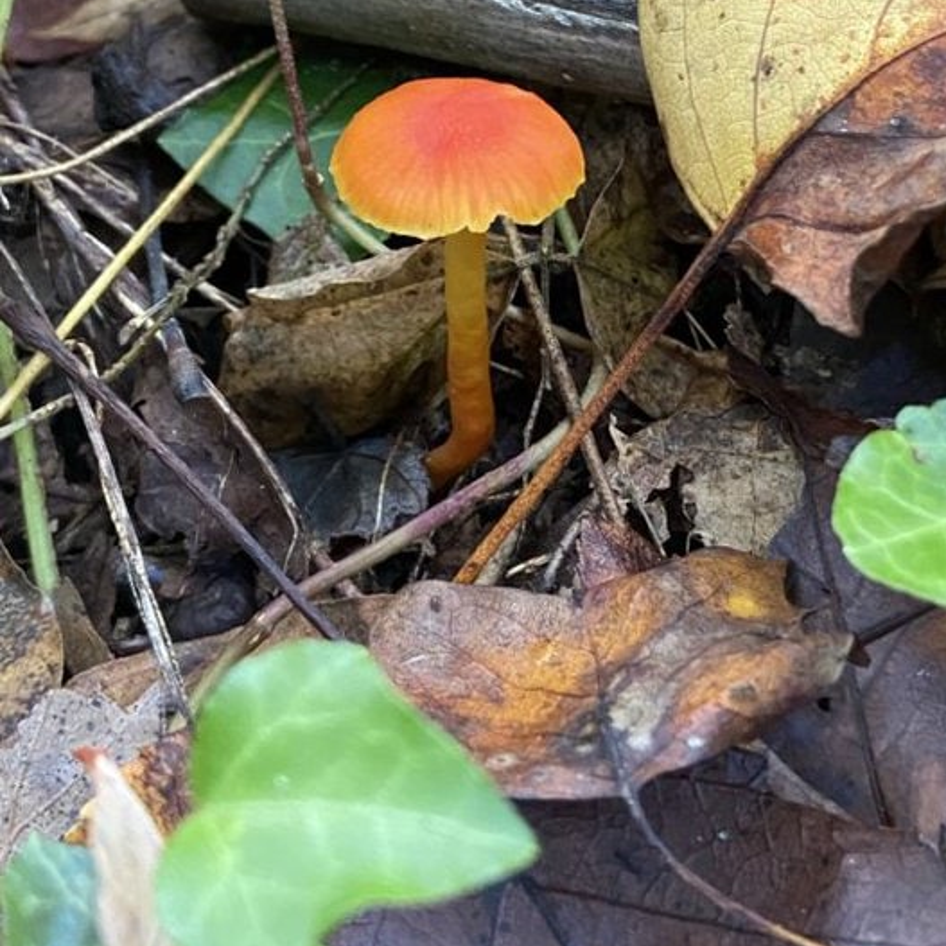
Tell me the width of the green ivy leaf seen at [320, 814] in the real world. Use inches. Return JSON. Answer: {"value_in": 1.0}
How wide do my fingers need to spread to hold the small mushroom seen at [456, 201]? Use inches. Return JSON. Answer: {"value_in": 0.9}
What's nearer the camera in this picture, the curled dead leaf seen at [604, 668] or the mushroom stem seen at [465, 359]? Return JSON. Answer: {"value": "curled dead leaf"}
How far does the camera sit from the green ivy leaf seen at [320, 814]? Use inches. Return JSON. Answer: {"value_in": 6.5}
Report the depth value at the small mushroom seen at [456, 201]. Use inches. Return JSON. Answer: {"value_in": 8.4}
